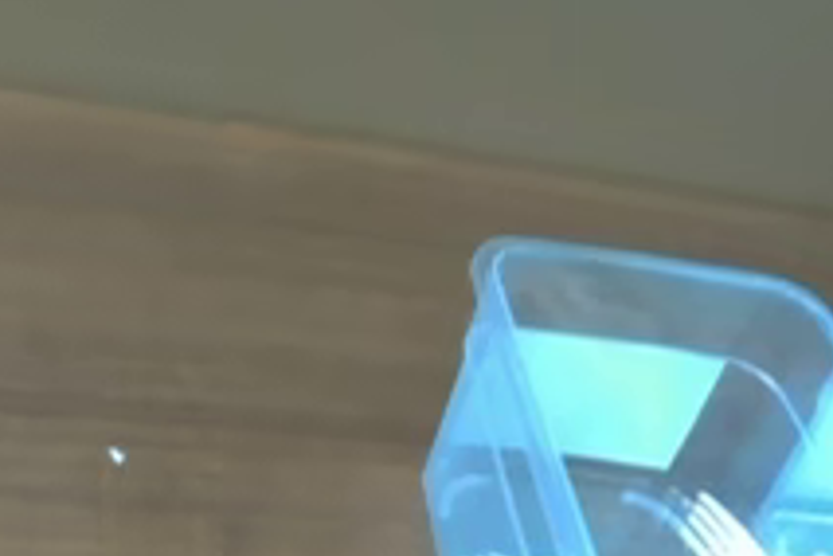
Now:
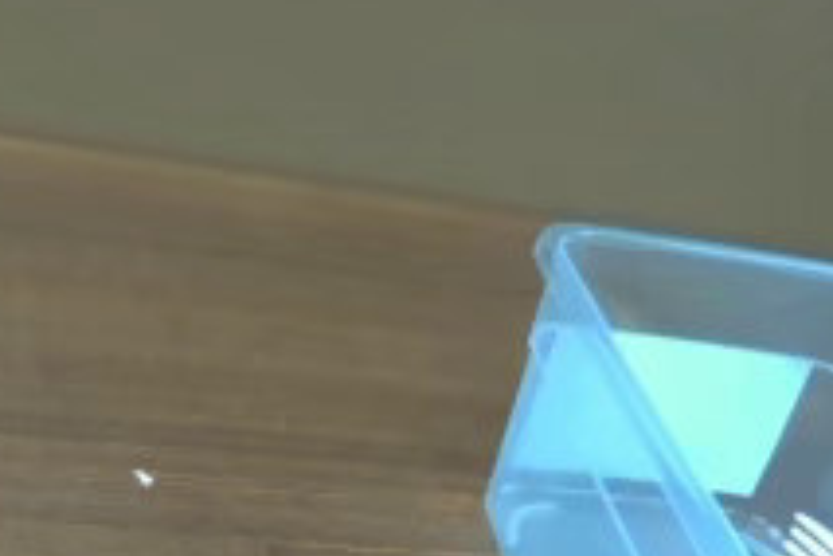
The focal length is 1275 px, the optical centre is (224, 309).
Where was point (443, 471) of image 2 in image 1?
[389, 444]
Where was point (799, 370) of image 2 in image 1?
[715, 365]
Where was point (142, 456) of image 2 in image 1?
[117, 432]
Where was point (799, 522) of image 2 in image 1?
[702, 500]
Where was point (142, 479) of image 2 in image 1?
[116, 457]
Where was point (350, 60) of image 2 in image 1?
[326, 21]
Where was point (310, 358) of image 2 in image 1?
[275, 327]
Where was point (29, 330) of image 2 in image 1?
[16, 303]
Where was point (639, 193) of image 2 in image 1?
[603, 146]
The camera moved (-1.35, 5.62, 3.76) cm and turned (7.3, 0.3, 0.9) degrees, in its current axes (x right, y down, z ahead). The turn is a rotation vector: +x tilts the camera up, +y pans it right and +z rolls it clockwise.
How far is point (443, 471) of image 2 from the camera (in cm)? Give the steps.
Match in image 1: (389, 444)
Lens distortion: small
Without the rotation = (389, 444) rotated by (-7.3, -0.3, -0.9) degrees = (389, 609)
Parallax in y = 609 - 471 = 138 px
Pixels from centre = 609 - 309 = 300 px
Depth = (focal length * move down - pixels from centre * move ahead) / parallax = (1275 * 5.62 - 300 * 3.76) / 138 = (7165.5 - 1128) / 138 = 6037.5 / 138 = 43.8 cm
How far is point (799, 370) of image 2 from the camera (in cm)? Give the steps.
Match in image 1: (715, 365)
Lens distortion: small
Without the rotation = (715, 365) rotated by (-7.3, -0.3, -0.9) degrees = (716, 521)
Parallax in y = 521 - 370 = 151 px
Pixels from centre = 521 - 309 = 212 px
Depth = (focal length * move down - pixels from centre * move ahead) / parallax = (1275 * 5.62 - 212 * 3.76) / 151 = (7165.5 - 797.12) / 151 = 6368.38 / 151 = 42.2 cm
